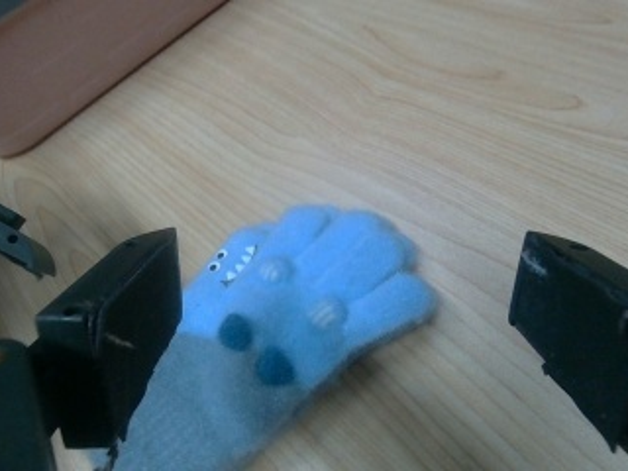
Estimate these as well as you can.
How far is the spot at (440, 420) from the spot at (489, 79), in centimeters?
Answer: roughly 17.5 cm
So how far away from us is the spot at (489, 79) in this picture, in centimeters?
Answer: It's roughly 22.9 cm from the lens.
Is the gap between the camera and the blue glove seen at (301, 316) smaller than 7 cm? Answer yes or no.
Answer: No.
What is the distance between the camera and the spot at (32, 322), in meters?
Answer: The depth is 0.209 m.
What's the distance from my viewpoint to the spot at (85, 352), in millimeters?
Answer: I'd say 64 mm.
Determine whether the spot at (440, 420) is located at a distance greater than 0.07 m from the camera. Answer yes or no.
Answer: Yes.
